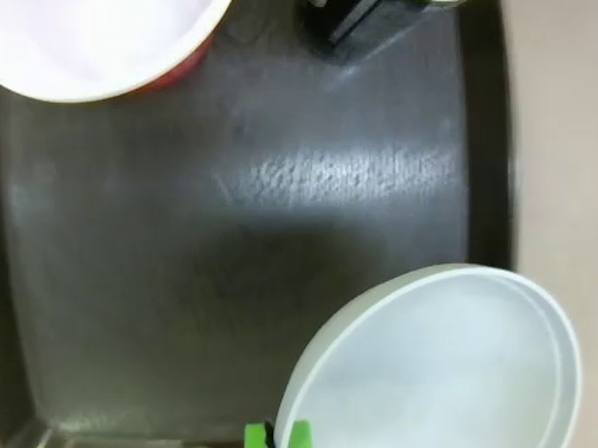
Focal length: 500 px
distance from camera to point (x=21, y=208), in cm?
23.2
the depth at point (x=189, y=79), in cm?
24.6
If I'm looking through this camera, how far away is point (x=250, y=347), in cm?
27.0
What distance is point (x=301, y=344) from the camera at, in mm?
276
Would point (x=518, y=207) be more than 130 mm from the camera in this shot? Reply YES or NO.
YES
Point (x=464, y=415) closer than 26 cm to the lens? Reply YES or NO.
YES
